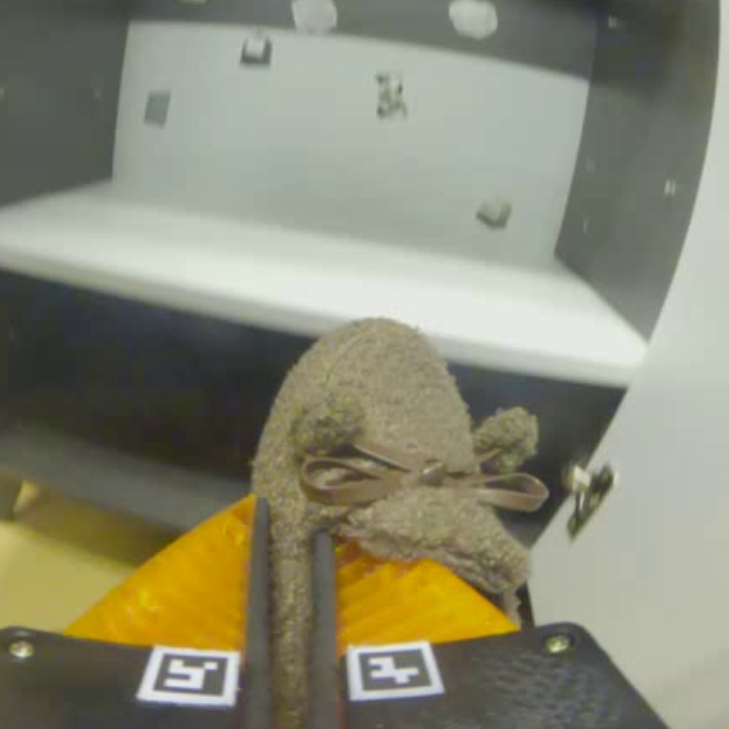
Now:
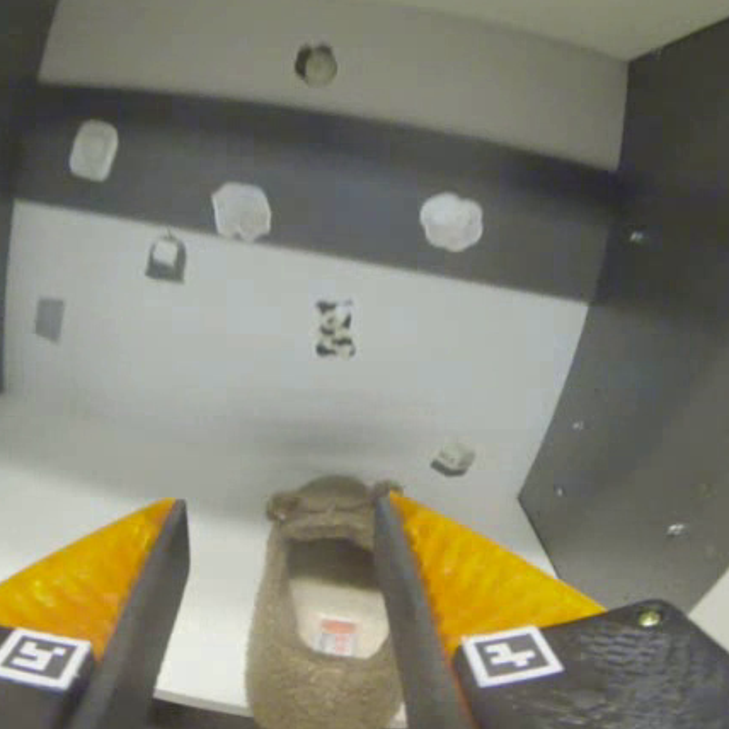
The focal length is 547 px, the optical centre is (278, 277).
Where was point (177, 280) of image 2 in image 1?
[265, 65]
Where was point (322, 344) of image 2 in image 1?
[381, 108]
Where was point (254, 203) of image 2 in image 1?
[324, 6]
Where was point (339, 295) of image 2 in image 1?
[392, 69]
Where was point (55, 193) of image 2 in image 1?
[164, 13]
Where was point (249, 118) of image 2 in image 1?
out of view
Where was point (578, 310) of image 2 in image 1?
[580, 83]
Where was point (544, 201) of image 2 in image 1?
[543, 4]
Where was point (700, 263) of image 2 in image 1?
[650, 19]
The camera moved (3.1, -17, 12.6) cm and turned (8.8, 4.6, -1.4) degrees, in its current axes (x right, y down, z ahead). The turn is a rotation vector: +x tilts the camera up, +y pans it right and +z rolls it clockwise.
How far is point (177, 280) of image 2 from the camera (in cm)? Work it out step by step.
In image 1: (265, 65)
Lens distortion: too large to triangulate
Estimated depth ~ 44.9 cm
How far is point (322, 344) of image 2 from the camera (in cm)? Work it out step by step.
In image 1: (381, 108)
Lens distortion: too large to triangulate
Estimated depth ~ 44.1 cm
